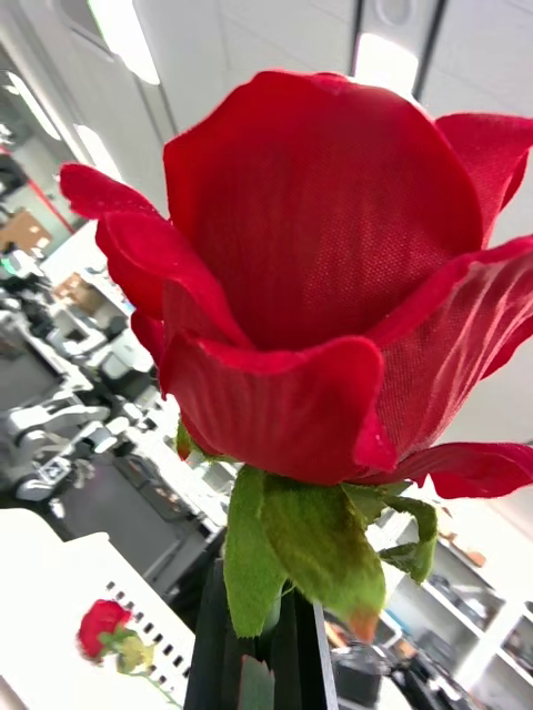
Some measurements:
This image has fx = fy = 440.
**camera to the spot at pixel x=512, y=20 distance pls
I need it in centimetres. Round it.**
154 cm

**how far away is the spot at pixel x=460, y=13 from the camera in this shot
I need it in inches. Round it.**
64 in

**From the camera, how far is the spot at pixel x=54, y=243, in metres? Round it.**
6.57 m

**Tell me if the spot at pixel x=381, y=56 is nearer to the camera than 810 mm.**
nope

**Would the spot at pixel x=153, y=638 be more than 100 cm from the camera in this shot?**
nope

